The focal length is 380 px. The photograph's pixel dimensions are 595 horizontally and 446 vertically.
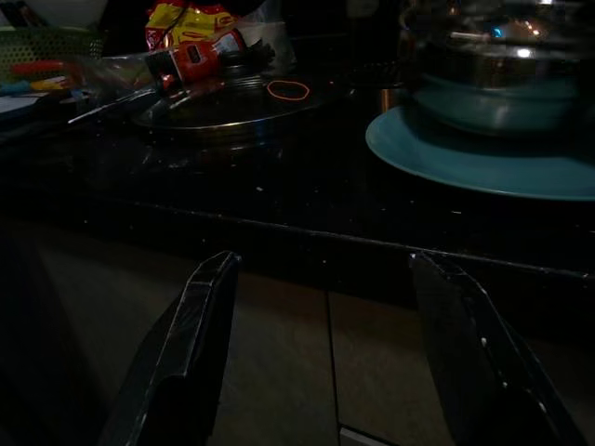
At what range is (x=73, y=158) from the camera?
0.42m

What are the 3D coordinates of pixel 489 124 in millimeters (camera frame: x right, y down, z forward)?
(127, -64, 256)

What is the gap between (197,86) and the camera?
48.6cm

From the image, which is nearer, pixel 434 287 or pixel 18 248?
pixel 434 287

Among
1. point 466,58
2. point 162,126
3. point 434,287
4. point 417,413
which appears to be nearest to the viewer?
point 434,287

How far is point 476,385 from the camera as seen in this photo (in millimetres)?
72

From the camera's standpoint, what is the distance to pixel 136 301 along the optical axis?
0.42 meters

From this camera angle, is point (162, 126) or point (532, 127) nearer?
point (532, 127)

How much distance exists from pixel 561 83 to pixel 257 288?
0.24 metres

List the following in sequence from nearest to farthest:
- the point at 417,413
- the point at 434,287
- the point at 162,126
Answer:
the point at 434,287
the point at 417,413
the point at 162,126

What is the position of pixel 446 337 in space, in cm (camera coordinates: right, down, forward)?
(3.3, 2.7, 8.5)

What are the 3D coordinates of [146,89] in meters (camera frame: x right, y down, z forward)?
(-0.197, -0.166, 0.487)

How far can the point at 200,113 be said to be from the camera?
42.7cm

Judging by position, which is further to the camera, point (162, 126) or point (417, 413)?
point (162, 126)

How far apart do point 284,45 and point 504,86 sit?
1.476ft

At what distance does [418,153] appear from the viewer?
27.9cm

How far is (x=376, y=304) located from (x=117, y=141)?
35.0 centimetres

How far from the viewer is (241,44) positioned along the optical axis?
0.51 metres

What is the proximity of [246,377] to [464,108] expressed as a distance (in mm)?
322

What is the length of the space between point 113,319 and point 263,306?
0.850ft

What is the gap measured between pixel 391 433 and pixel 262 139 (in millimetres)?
297

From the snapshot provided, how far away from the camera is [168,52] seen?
483mm

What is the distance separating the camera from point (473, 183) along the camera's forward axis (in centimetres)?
23.8
